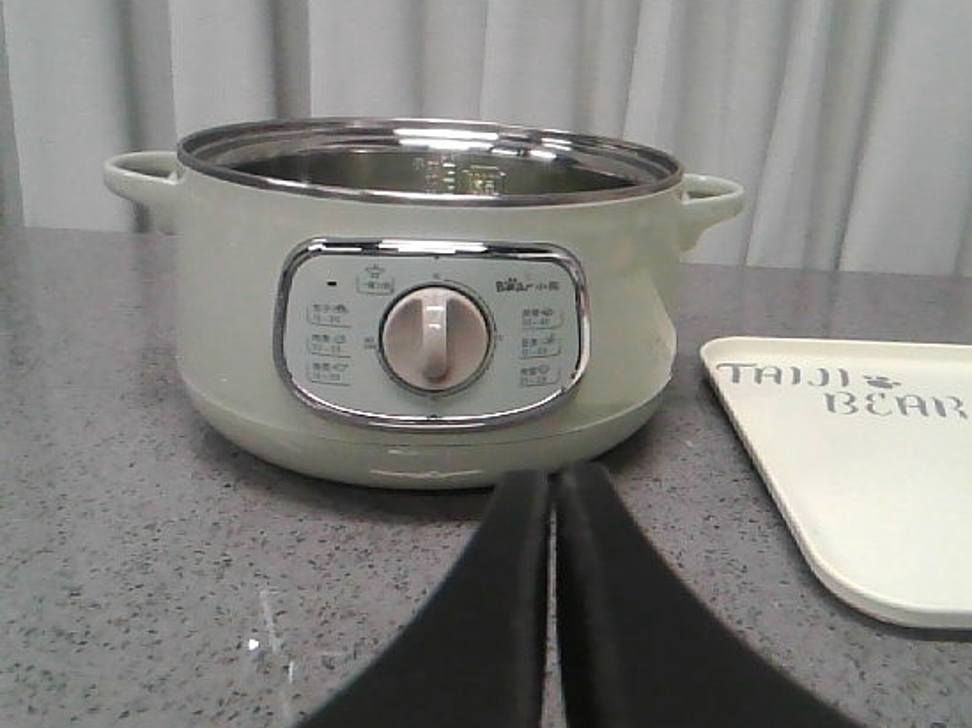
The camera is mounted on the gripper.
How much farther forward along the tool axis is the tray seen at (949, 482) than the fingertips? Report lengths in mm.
about 247 mm
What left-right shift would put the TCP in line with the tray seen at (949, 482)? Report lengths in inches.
7.5 in right
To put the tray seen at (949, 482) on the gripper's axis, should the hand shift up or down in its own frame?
down
